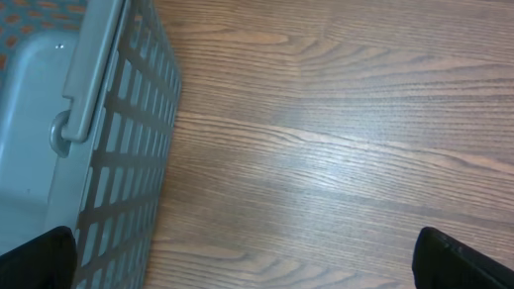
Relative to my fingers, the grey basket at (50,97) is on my left.
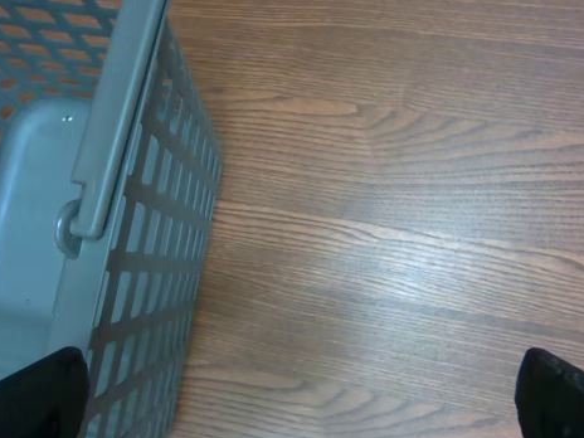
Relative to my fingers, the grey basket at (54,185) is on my left.
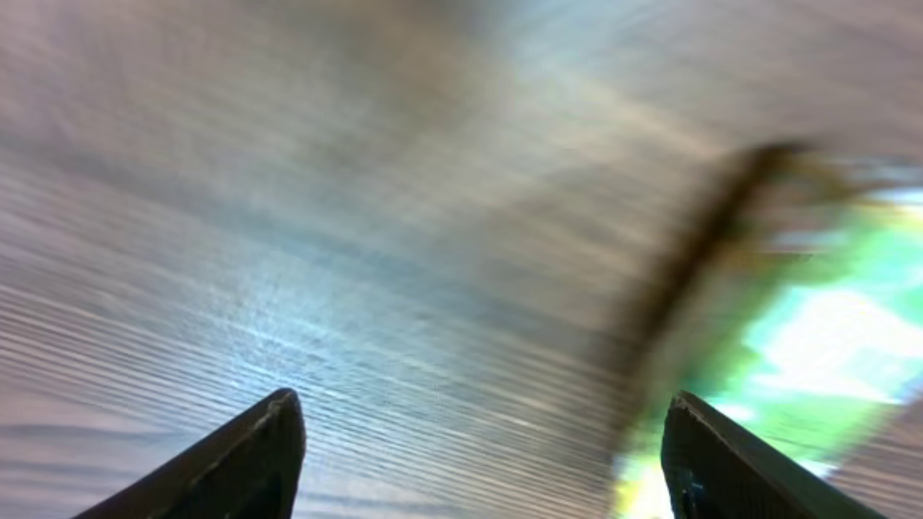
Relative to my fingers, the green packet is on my right.
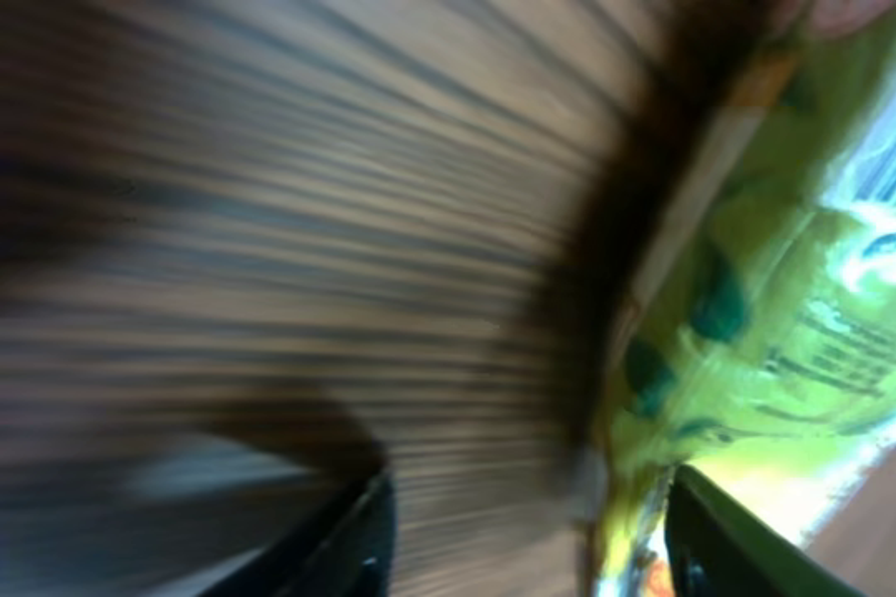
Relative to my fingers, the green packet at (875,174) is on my right.
